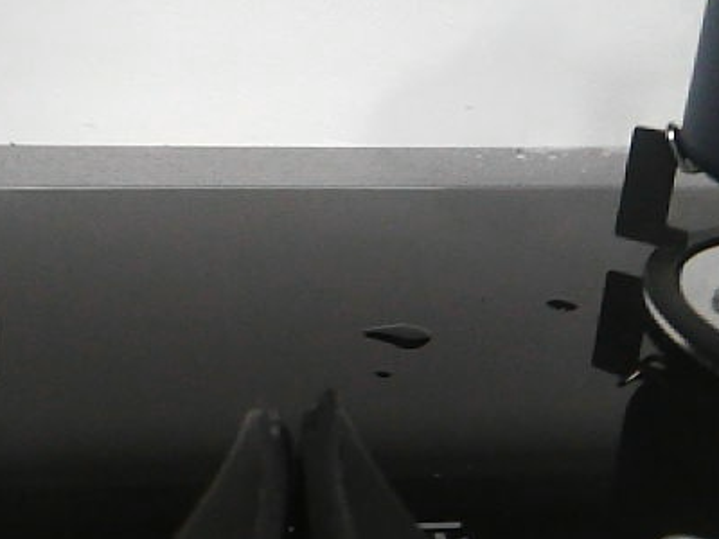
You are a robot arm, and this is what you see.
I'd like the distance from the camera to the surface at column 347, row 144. 0.576 meters
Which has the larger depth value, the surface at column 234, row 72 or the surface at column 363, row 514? The surface at column 234, row 72
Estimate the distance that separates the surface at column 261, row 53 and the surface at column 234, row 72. 0.021 meters
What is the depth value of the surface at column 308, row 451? 0.103 meters
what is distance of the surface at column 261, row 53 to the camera 0.541 meters
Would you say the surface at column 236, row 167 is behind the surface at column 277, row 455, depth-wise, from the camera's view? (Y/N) Y
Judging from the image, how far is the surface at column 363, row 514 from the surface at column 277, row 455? 0.019 meters
